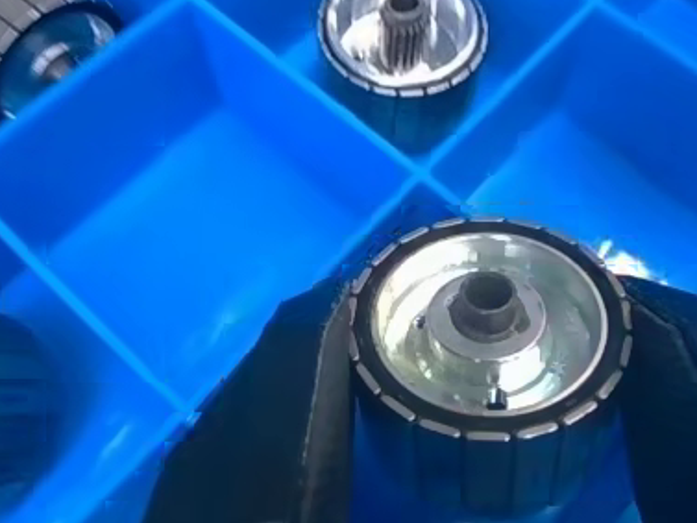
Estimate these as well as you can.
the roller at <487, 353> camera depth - 0.084 meters
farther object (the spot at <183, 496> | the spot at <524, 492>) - the spot at <524, 492>
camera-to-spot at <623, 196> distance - 0.149 meters
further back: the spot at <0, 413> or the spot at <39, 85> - the spot at <39, 85>
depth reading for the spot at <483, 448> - 0.080 meters
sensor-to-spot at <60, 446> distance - 0.132 meters
